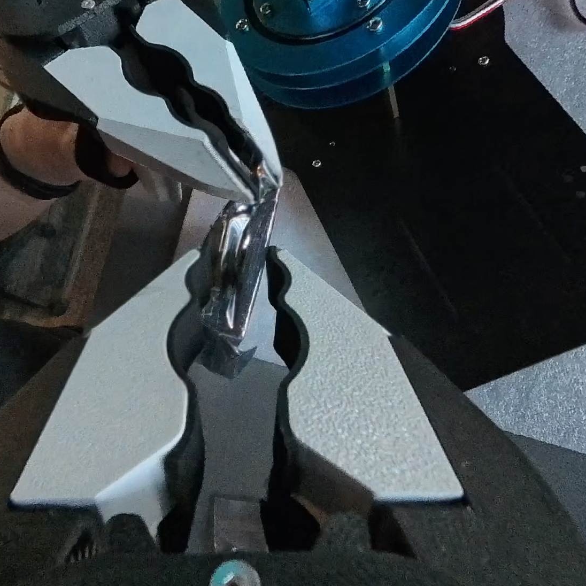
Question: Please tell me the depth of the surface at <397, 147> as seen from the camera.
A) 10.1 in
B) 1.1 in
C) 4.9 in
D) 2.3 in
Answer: A

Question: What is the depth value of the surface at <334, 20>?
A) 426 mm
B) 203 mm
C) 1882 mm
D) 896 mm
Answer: B

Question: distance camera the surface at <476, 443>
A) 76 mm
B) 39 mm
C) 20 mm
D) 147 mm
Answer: A

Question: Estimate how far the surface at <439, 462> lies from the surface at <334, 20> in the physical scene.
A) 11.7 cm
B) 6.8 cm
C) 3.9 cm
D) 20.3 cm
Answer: D

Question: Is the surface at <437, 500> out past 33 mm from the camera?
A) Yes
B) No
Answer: A

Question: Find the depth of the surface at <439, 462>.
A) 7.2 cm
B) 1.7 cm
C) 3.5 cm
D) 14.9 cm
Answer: A

